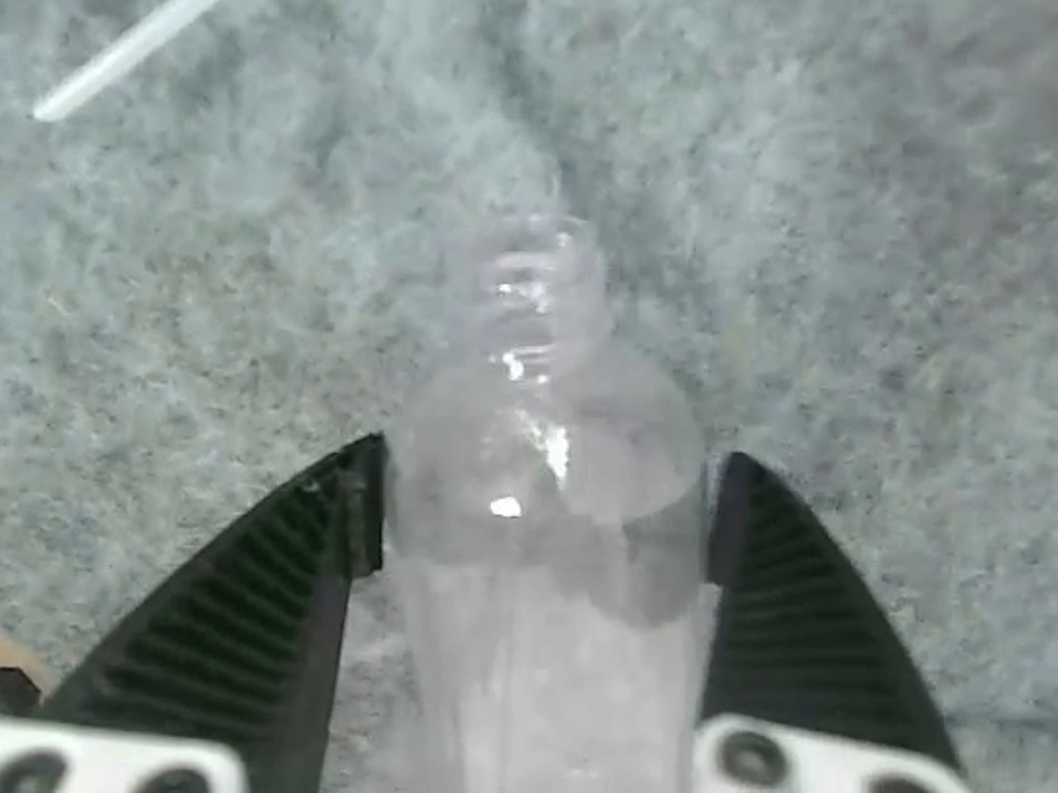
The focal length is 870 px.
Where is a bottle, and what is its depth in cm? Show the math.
Location: (548, 482)
Endpoints: (389, 504), (705, 504)
Size in pixels = 705 - 389 = 316 px
True size: about 4.5 cm
Distance from the camera = focal length * true size / size in pixels = 870 * 4.5 / 316 = 12.4 cm
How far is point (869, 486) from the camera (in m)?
0.140
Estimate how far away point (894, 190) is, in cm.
12.0
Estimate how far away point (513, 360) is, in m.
0.119
